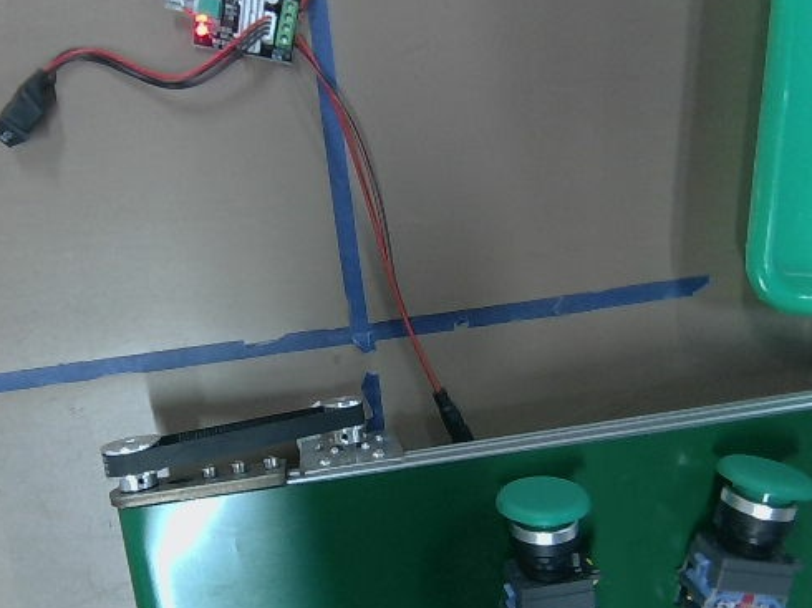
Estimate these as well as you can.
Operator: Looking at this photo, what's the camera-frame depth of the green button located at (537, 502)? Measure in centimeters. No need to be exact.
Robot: About 33 centimeters.
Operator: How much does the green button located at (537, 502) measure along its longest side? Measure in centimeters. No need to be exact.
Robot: About 4 centimeters.
